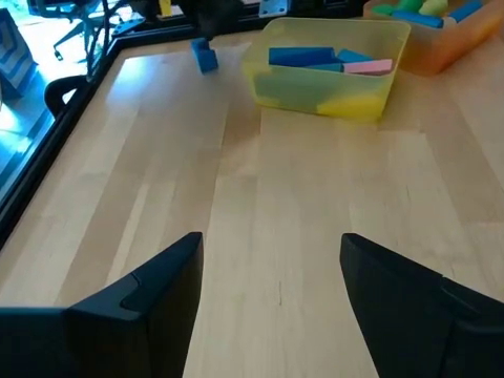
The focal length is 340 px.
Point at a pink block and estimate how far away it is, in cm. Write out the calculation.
Location: (375, 67)
Edges: (343, 70), (391, 66)
Size in pixels = √((391 − 343)² + (70 − 66)²) = 48 px
Physical size ≈ 5.5 cm
Depth = focal length × physical size / size in pixels = 340 × 5.5 / 48 = 39.0 cm
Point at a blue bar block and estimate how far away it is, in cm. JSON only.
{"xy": [432, 21], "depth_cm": 41.0}
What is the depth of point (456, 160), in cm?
34.4
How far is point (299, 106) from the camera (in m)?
0.433
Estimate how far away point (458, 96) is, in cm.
40.5
